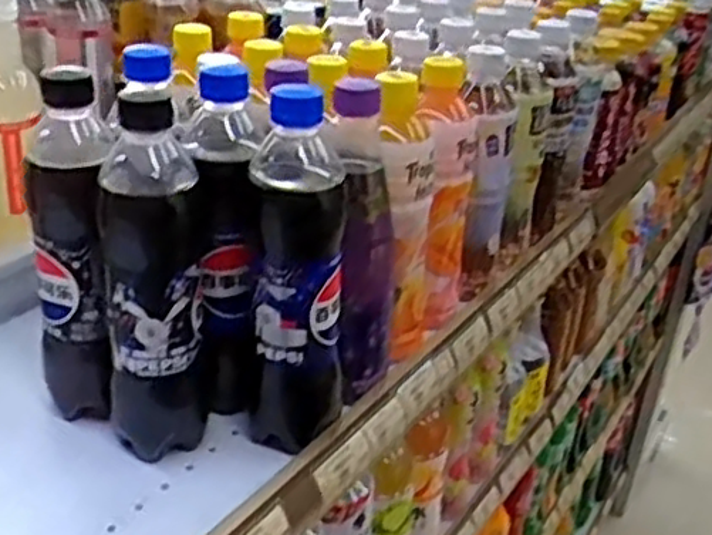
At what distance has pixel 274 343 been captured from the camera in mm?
543

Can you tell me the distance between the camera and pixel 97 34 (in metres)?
0.778

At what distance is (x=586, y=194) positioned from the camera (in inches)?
40.25

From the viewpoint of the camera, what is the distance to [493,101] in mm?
722

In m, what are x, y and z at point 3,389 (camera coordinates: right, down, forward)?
(-0.249, 0.086, 0.617)

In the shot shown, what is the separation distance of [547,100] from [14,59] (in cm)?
46.4

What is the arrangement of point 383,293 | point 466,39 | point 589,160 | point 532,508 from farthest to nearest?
point 532,508 → point 589,160 → point 466,39 → point 383,293

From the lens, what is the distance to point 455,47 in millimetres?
808

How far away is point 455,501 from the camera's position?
935mm

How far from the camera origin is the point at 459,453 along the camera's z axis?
2.993ft

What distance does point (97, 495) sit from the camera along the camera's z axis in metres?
0.542

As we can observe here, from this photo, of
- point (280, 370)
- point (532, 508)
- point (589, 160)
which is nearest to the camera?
point (280, 370)

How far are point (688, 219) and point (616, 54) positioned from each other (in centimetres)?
104.7

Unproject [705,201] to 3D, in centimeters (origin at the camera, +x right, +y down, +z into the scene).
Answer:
(79.0, -14.9, 200.8)

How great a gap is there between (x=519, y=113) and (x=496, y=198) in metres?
0.076

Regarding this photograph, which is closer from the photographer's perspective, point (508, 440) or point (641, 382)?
point (508, 440)

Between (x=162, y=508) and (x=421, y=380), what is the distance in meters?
0.235

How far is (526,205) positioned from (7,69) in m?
0.465

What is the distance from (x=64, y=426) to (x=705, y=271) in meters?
1.745

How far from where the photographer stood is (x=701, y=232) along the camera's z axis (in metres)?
2.042

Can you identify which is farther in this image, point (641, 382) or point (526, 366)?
point (641, 382)

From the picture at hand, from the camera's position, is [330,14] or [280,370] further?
[330,14]

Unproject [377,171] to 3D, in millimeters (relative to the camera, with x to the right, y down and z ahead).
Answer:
(14, -61, 560)
